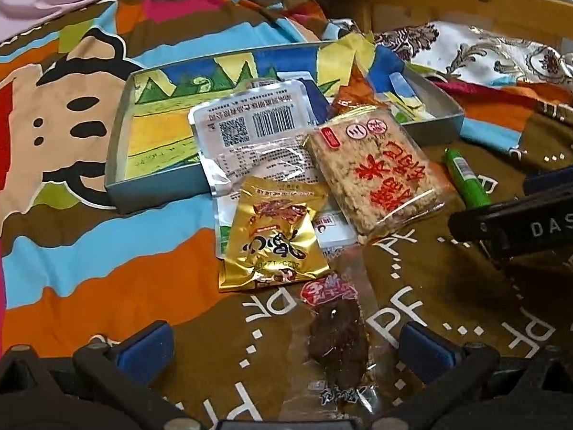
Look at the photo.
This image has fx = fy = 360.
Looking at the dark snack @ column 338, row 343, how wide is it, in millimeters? 29 millimeters
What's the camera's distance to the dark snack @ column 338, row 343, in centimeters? 16 centimeters
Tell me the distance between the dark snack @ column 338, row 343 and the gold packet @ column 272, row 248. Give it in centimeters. 7 centimeters
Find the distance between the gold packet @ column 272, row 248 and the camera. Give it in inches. 8 inches
